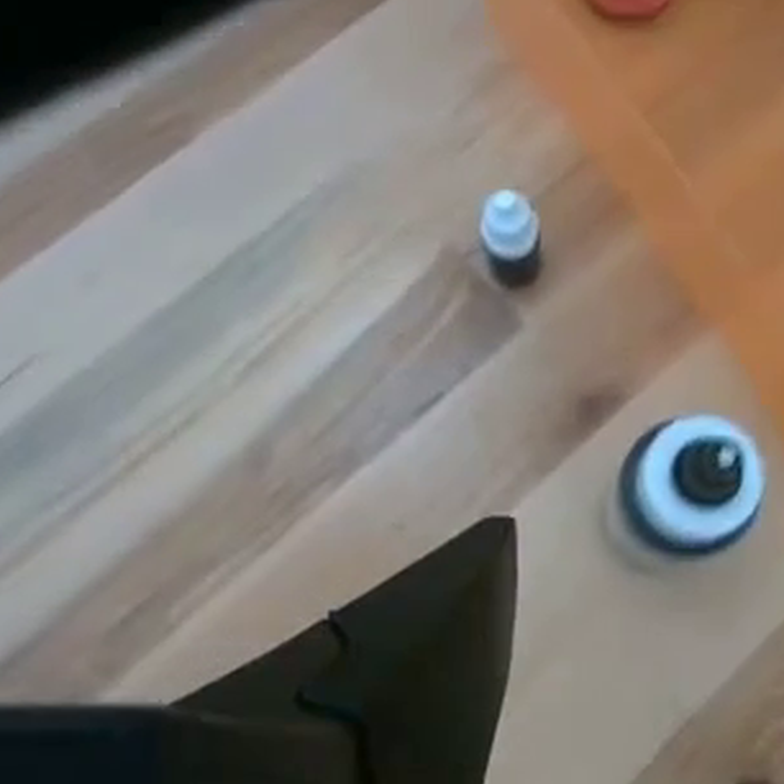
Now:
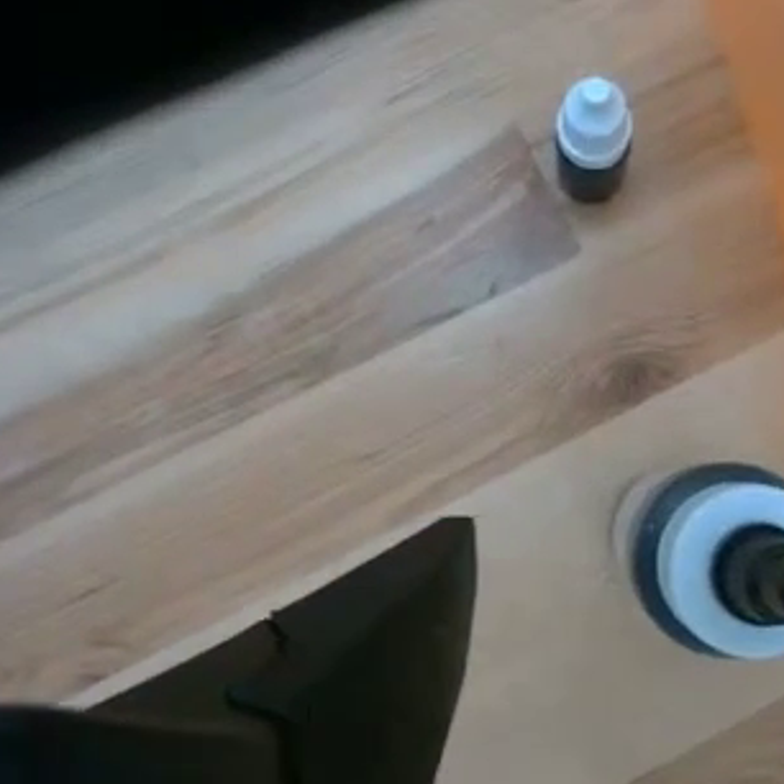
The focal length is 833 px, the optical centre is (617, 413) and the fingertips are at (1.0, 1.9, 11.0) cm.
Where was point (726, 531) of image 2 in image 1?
[676, 451]
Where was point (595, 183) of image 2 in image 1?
[522, 268]
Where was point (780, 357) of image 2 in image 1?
[698, 362]
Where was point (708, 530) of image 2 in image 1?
[666, 457]
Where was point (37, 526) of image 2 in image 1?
[149, 653]
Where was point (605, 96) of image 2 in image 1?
[512, 201]
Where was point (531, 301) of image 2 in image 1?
[497, 371]
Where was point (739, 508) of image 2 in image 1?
[683, 433]
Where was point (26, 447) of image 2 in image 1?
[125, 595]
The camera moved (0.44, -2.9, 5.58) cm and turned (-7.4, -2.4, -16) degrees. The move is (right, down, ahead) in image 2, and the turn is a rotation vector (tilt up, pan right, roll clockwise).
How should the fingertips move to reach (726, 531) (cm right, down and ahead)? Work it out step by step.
In image 1: (676, 451)
Lens distortion: small
Without the rotation = (676, 451) rotated by (7.4, 2.4, 16) degrees = (713, 364)
Disparity in y = 364 - 531 = -167 px
Pixels from centre = 364 - 413 = -49 px
Depth = (focal length * move down - pixels from centre * move ahead) / disparity = (833 * (-2.9) - (-49) * 5.58) / (-167) = (-2415.7 - (-273.42)) / (-167) = -2142.28 / (-167) = 12.8 cm
Right of the camera = (x - centre x) * depth / focal length = (726 - 617) * 12.8 / 833 = 1.7 cm
Down from the camera = (y - centre y) * depth / focal length = (531 - 413) * 12.8 / 833 = 1.8 cm
From the fingertips = (right, down, depth) - fingertips = (1.7, 1.8, 12.8) - (1.0, 1.9, 11.0) = (0.7, -0.1, 1.8) cm
Between the fingers? no
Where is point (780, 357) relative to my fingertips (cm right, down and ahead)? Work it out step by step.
In image 1: (698, 362)
Lens distortion: small
Without the rotation = (698, 362) rotated by (7.4, 2.4, 16) degrees = (761, 283)
Disparity in y = 283 - 357 = -74 px
Pixels from centre = 283 - 413 = -130 px
Depth = (focal length * move down - pixels from centre * move ahead) / disparity = (833 * (-2.9) - (-130) * 5.58) / (-74) = (-2415.7 - (-725.4)) / (-74) = -1690.3 / (-74) = 22.8 cm
Right of the camera = (x - centre x) * depth / focal length = (780 - 617) * 22.8 / 833 = 4.5 cm
Down from the camera = (y - centre y) * depth / focal length = (357 - 413) * 22.8 / 833 = -1.5 cm
From the fingertips = (right, down, depth) - fingertips = (4.5, -1.5, 22.8) - (1.0, 1.9, 11.0) = (3.5, -3.4, 11.8) cm
Between the fingers? no
